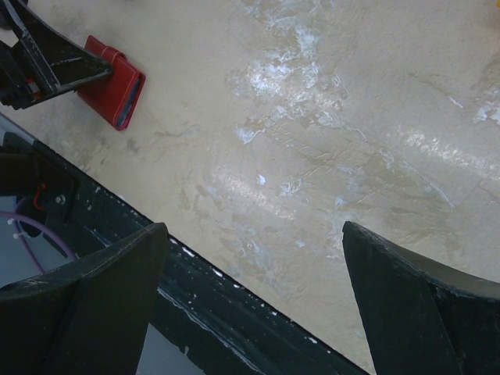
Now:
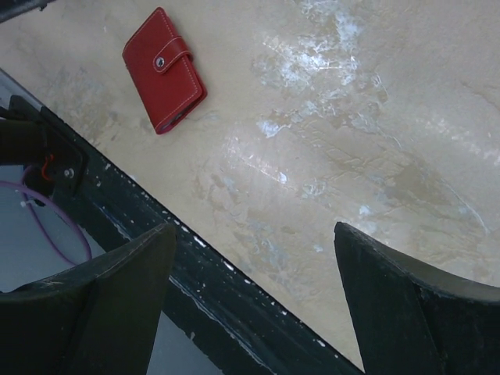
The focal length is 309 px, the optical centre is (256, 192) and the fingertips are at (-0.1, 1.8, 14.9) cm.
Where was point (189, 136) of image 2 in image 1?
[173, 152]
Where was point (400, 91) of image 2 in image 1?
[358, 88]
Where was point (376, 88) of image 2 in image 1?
[337, 87]
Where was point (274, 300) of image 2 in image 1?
[263, 301]
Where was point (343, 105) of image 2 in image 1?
[309, 105]
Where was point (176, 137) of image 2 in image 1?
[161, 153]
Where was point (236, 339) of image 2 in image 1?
[229, 347]
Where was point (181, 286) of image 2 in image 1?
[173, 299]
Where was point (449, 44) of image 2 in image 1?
[394, 43]
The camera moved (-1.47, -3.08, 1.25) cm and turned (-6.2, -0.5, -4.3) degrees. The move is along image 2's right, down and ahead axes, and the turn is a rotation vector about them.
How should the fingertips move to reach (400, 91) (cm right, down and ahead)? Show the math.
Match in image 1: (358, 88)
Lens distortion: small
Corrected for the turn = (358, 88) rotated by (6.2, 0.5, 4.3) degrees = (375, 57)
Disparity in y = 57 - 91 = -34 px
Pixels from centre = 57 - 192 = -135 px
Depth = (focal length * move down - pixels from centre * move ahead) / disparity = (309 * (-3.08) - (-135) * 1.25) / (-34) = (-951.72 - (-168.75)) / (-34) = -782.97 / (-34) = 23.0 cm
Right of the camera: about 10.9 cm
Down from the camera: about -7.6 cm
Offset = (right, down, depth) - fingertips = (10.9, -7.6, 23.0) - (-0.1, 1.8, 14.9) = (11.0, -9.4, 8.1) cm
Is that point where the fingertips would close? no
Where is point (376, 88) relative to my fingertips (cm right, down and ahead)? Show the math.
Match in image 1: (337, 87)
Lens distortion: small
Corrected for the turn = (337, 87) rotated by (6.2, 0.5, 4.3) degrees = (353, 55)
Disparity in y = 55 - 88 = -33 px
Pixels from centre = 55 - 192 = -137 px
Depth = (focal length * move down - pixels from centre * move ahead) / disparity = (309 * (-3.08) - (-137) * 1.25) / (-33) = (-951.72 - (-171.25)) / (-33) = -780.47 / (-33) = 23.7 cm
Right of the camera: about 9.4 cm
Down from the camera: about -8.0 cm
Offset = (right, down, depth) - fingertips = (9.4, -8.0, 23.7) - (-0.1, 1.8, 14.9) = (9.5, -9.8, 8.8) cm
Is that point where the fingertips would close? no
